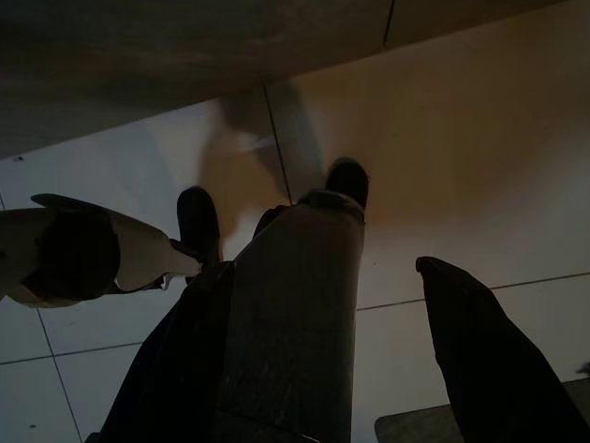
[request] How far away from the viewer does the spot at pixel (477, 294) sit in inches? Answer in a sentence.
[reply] The camera depth at the spot at pixel (477, 294) is 3 inches.
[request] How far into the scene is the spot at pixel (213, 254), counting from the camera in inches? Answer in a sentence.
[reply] Looking through the camera, the spot at pixel (213, 254) is about 25 inches away.
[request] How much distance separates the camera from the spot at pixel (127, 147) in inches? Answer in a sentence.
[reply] From the viewpoint of this photo, the spot at pixel (127, 147) is 25 inches away.
